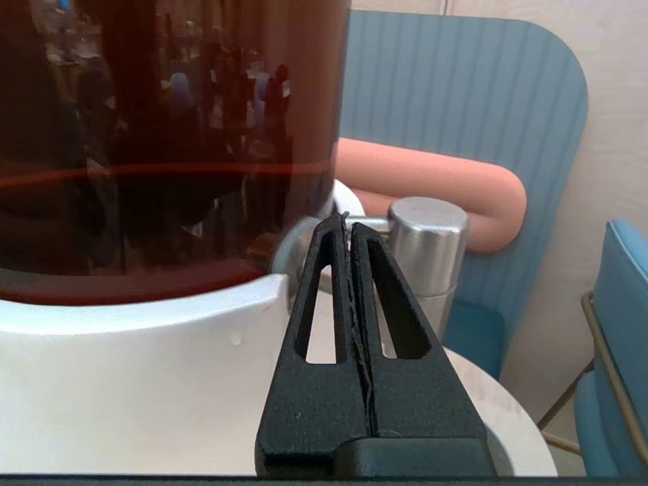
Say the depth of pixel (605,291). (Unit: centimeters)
84.2 cm
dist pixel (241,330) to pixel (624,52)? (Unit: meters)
1.041 m
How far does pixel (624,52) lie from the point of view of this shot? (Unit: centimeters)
88.1 cm
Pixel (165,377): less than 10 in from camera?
yes
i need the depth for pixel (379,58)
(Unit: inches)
41.4 in
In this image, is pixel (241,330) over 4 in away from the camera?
yes
